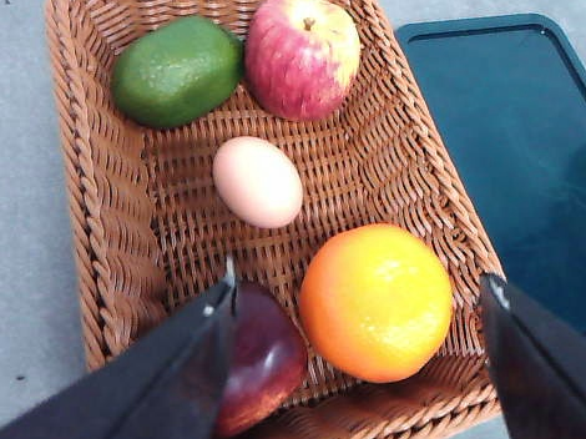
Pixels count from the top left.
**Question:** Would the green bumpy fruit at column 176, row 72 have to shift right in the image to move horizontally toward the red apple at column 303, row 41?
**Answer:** Yes

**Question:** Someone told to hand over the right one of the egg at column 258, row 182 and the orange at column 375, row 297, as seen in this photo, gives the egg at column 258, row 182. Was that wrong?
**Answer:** Yes

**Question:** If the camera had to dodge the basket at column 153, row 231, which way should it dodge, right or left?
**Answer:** Right

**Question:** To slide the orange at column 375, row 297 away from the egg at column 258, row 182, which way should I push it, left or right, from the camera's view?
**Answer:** Right

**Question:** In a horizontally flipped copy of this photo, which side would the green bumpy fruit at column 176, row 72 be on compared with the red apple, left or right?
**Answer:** Right

